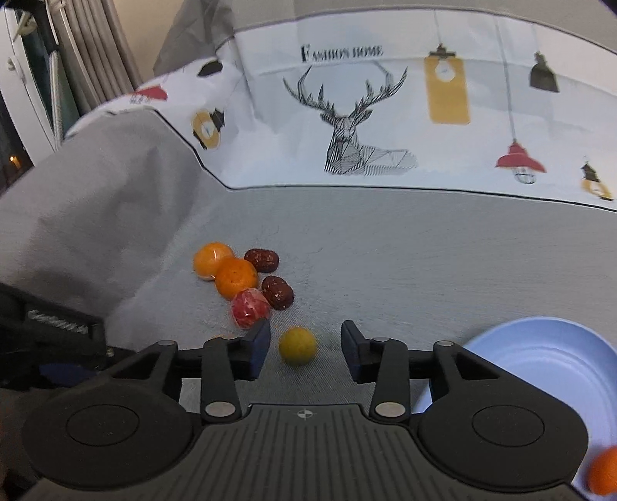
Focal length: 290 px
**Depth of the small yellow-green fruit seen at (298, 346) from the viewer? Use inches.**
around 7.7 in

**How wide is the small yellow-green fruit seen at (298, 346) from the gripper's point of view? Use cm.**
around 2.8 cm

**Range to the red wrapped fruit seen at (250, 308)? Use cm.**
around 21.8 cm

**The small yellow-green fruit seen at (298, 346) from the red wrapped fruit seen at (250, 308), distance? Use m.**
around 0.049 m

